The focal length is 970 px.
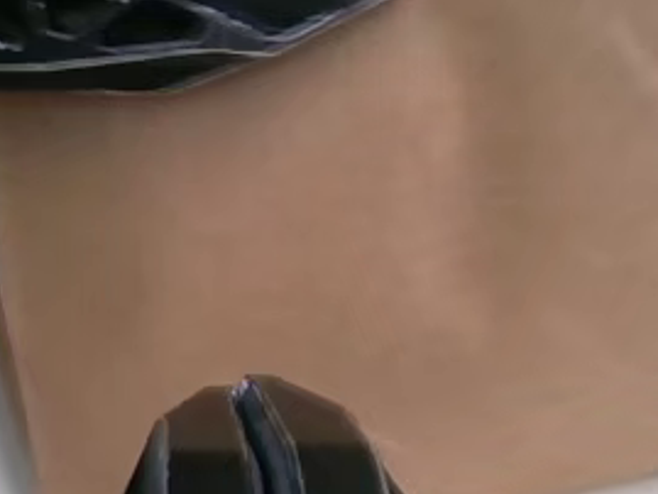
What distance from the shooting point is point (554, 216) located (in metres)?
0.136

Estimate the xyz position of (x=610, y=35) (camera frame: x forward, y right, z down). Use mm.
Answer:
(131, 35, -26)

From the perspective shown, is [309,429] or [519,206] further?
[519,206]

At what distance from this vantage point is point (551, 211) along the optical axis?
5.35 inches

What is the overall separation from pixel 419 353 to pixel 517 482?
0.035m

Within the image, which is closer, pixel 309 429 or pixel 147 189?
pixel 309 429

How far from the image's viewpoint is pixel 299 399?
81mm

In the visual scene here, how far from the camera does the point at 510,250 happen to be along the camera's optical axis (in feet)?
0.453

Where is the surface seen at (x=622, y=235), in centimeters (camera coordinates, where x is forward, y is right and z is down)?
(14.0, 3.9, -0.1)

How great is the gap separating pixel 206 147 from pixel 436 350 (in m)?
0.047

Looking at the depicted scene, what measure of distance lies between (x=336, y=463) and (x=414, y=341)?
7.1 centimetres

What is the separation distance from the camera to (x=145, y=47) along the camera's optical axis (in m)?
0.110

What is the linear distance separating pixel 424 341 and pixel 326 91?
1.60 inches

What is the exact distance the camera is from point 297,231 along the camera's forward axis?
131 millimetres

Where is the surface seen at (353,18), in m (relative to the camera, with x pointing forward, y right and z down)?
(0.119, 0.002, -0.027)

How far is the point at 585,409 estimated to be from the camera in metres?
0.156

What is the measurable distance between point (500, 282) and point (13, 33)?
0.241 ft

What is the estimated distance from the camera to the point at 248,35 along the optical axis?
0.113 m

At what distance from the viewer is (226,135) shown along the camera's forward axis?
12.3 cm

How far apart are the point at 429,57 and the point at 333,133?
0.015 metres
